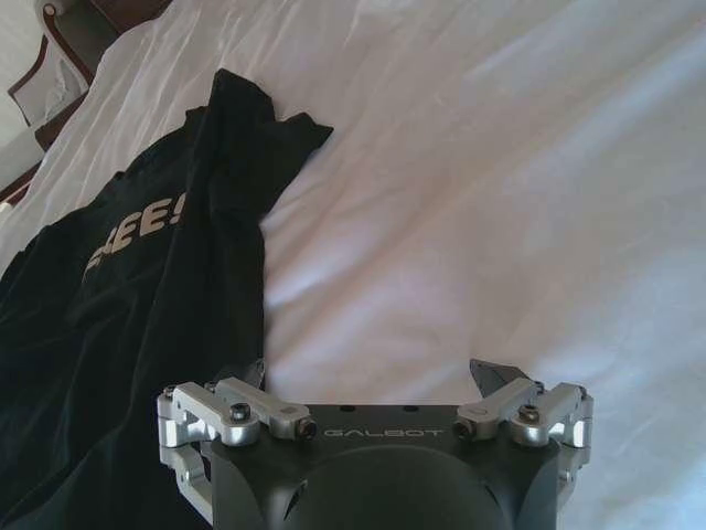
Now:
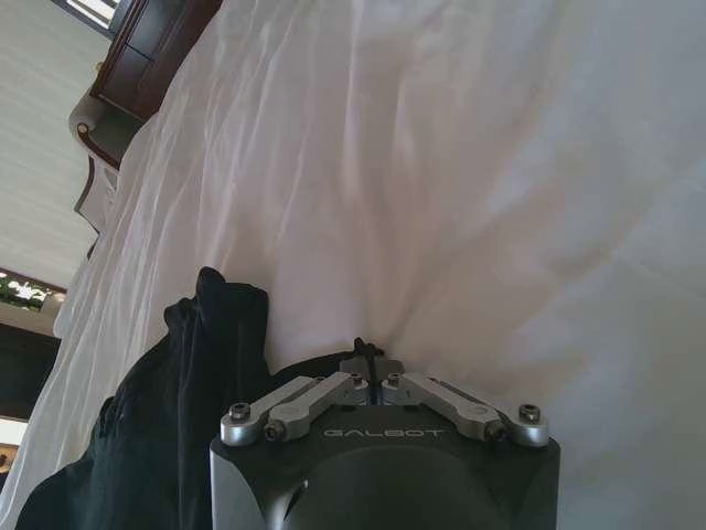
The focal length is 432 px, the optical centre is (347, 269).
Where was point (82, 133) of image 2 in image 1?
[47, 14]
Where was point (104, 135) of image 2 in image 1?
[69, 27]
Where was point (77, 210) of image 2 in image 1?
[11, 93]
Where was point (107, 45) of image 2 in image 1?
out of view
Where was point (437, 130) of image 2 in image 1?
[390, 57]
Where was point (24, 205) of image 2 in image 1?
out of view
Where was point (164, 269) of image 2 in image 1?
[176, 123]
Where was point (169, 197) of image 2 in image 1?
[179, 80]
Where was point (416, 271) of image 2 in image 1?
[364, 110]
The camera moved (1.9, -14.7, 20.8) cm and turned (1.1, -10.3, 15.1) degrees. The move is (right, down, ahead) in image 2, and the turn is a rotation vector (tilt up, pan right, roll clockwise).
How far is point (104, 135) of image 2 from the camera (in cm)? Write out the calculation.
In image 1: (69, 27)
Lens distortion: small
With the camera's turn undone = (69, 27) rotated by (-1.1, 10.3, -15.1) degrees = (125, 123)
Parallax in x = 125 - 104 = 21 px
Pixels from centre = 125 - 347 = -222 px
Depth = (focal length * move right - pixels from centre * move ahead) / parallax = (432 * 1.9 - (-222) * 20.8) / 21 = (820.8 - (-4617.6)) / 21 = 5438.4 / 21 = 259.0 cm
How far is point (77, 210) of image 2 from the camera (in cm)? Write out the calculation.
In image 1: (11, 93)
Lens distortion: small
With the camera's turn undone = (11, 93) rotated by (-1.1, 10.3, -15.1) degrees = (95, 195)
Parallax in x = 95 - 77 = 18 px
Pixels from centre = 95 - 347 = -252 px
Depth = (focal length * move right - pixels from centre * move ahead) / parallax = (432 * 1.9 - (-252) * 20.8) / 18 = (820.8 - (-5241.6)) / 18 = 6062.4 / 18 = 336.8 cm
